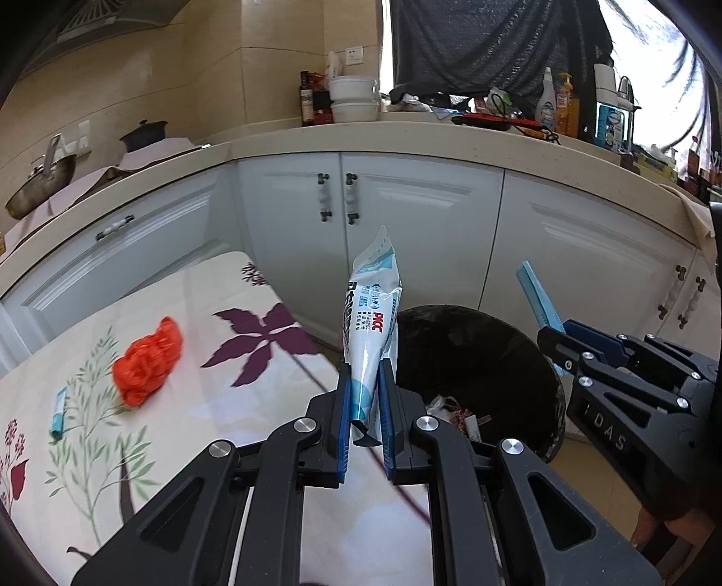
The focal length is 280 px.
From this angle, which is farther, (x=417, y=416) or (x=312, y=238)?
(x=312, y=238)

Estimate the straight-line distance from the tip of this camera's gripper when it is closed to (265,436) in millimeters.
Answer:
101

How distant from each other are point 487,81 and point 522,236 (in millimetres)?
738

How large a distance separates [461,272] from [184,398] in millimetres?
526

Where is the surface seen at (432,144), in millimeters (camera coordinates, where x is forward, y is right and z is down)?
(409, 115, -272)

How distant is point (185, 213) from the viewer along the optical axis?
0.627 meters

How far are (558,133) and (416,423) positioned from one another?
106.2 centimetres

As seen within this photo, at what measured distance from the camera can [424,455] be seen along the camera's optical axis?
68 mm

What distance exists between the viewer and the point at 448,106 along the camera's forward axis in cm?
77.4

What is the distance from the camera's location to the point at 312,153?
561 millimetres

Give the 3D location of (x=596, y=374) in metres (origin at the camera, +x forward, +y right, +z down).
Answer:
(0.091, 0.107, 0.033)

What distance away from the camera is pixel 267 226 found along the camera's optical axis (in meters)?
0.786

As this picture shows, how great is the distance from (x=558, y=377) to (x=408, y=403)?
0.283m

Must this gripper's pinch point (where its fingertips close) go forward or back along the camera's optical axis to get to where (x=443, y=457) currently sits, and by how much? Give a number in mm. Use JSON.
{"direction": "back", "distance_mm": 70}

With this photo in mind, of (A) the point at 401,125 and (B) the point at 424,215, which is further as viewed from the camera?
(B) the point at 424,215

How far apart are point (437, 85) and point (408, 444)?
1111mm

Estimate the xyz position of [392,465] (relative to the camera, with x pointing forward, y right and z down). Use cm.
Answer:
(6.5, 0.7, 4.4)

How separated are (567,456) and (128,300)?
1140mm

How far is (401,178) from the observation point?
500 millimetres

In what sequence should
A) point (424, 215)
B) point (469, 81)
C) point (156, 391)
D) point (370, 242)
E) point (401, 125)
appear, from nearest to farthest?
point (156, 391) → point (401, 125) → point (424, 215) → point (370, 242) → point (469, 81)

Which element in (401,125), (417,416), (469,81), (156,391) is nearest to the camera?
(417,416)

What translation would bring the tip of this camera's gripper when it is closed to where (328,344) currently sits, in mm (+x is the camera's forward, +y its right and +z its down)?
(826, -127, 110)

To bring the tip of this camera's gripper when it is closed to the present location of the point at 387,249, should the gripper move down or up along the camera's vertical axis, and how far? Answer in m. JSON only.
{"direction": "up", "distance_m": 0.067}

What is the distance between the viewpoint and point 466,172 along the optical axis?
42.7cm

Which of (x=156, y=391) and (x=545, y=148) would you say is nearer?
(x=156, y=391)

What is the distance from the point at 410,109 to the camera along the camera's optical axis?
846 mm

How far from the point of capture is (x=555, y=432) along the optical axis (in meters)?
0.212
